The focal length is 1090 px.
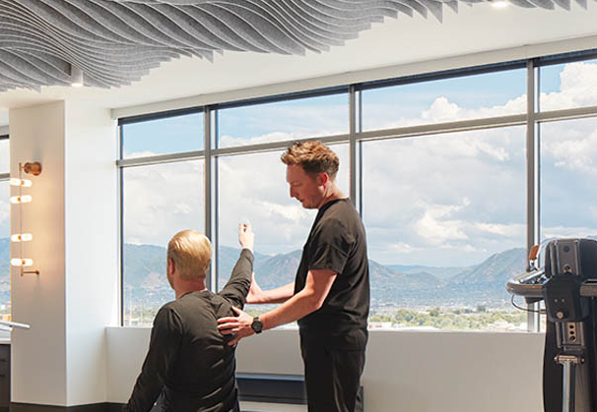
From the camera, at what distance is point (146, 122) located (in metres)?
11.0

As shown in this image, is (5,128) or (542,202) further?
(5,128)

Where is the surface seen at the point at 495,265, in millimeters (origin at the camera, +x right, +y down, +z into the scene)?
(1563, 492, 9149)

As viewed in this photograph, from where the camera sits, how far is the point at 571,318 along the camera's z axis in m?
4.40

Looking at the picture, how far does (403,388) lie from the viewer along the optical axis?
909 centimetres

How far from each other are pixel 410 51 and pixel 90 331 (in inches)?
164

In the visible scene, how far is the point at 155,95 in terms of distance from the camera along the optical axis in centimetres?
1028

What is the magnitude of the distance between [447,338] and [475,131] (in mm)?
1705

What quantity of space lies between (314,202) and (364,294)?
19.0 inches

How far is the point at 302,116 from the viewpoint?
1010cm

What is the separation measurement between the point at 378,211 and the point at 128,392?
3.04 metres

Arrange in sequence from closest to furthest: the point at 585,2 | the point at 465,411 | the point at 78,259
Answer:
the point at 585,2 → the point at 465,411 → the point at 78,259

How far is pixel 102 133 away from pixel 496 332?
443 centimetres

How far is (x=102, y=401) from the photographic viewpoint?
10.7 m

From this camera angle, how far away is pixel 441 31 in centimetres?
810

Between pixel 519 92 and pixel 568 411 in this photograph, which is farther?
pixel 519 92

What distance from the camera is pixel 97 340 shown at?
419 inches

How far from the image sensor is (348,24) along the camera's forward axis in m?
7.18

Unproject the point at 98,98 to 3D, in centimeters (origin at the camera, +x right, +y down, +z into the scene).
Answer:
(-192, -104, 1038)

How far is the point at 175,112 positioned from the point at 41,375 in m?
2.91

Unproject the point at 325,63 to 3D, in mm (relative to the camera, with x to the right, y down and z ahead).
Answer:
(205, -1161, 9079)

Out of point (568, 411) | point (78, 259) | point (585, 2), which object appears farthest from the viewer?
point (78, 259)
